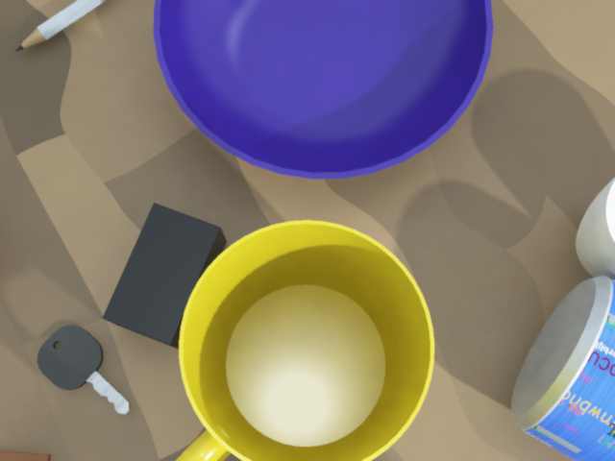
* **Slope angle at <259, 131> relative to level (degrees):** 34
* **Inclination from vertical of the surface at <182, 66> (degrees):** 38
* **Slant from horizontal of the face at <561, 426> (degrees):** 57
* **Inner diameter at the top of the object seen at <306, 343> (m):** 0.08
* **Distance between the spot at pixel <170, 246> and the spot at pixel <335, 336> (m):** 0.09
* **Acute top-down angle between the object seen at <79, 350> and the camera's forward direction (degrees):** 50
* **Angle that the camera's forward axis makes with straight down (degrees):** 14
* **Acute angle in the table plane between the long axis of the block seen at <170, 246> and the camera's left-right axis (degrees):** 69
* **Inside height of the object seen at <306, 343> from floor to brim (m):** 0.11
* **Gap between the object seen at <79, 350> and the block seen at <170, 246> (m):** 0.01
